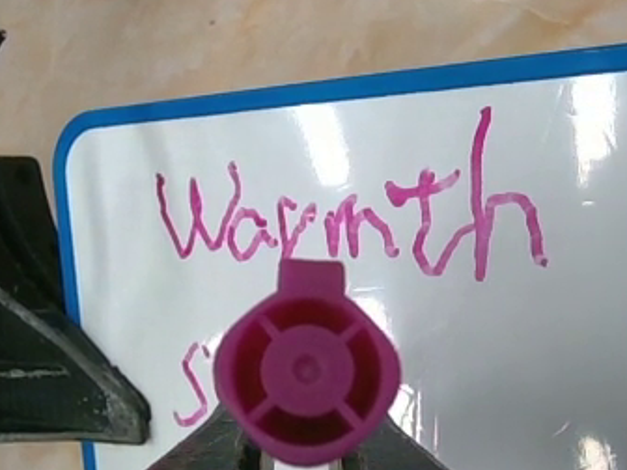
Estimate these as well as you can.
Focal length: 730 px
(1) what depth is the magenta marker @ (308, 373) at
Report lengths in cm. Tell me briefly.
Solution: The magenta marker @ (308, 373) appears at a camera distance of 7.3 cm.
